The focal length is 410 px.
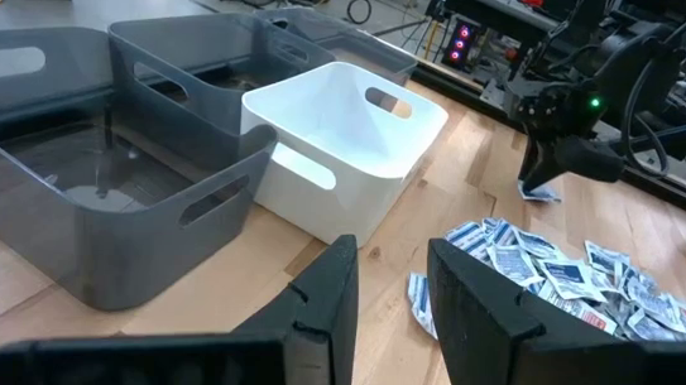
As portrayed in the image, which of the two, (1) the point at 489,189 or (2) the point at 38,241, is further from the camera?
(1) the point at 489,189

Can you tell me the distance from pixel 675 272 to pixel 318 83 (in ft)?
1.626

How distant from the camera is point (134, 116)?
390 mm

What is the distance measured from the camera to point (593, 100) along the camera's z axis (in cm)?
38.1

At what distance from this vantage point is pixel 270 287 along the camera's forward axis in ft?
0.986

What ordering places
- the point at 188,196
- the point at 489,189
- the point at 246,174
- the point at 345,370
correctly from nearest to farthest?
1. the point at 345,370
2. the point at 188,196
3. the point at 246,174
4. the point at 489,189

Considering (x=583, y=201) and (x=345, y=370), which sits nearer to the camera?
(x=345, y=370)

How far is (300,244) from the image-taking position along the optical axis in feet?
1.108

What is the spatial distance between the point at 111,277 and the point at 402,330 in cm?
19.3

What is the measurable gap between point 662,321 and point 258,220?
0.381 metres

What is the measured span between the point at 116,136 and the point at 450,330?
0.391 meters

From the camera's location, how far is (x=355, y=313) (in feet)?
0.314

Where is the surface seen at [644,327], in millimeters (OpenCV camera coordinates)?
(271, 121, 356)

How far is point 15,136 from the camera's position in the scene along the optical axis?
0.351 m

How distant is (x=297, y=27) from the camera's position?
615mm

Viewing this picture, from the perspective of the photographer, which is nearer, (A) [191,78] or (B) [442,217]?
(A) [191,78]

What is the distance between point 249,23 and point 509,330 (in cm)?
53.9

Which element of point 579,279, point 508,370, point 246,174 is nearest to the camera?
point 508,370

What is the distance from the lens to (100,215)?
0.680 ft

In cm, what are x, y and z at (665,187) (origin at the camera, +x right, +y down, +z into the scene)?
(56.5, -0.8, 68.7)

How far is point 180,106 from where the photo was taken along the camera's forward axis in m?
0.345

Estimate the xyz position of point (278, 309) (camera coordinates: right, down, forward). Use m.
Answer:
(-0.010, 0.019, 0.068)

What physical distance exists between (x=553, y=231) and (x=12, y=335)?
503 mm
